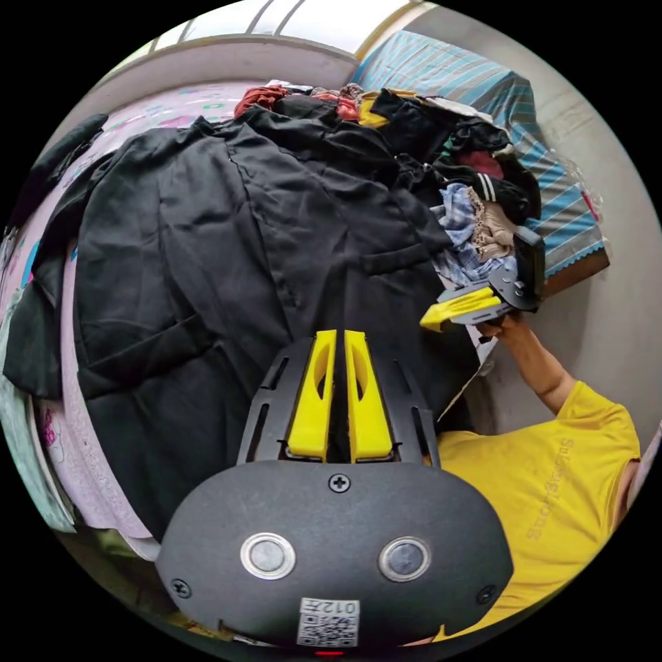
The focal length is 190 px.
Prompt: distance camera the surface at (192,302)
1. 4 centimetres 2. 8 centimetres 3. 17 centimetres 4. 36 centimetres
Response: 3

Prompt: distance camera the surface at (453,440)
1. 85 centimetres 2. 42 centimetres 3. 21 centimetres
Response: 2

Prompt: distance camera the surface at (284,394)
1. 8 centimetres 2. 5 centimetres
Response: 1

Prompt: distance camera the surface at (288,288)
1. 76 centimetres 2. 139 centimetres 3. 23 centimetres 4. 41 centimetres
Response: 3

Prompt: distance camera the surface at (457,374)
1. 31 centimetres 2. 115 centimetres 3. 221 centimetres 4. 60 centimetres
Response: 1

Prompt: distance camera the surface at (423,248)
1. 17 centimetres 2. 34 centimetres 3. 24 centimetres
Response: 2

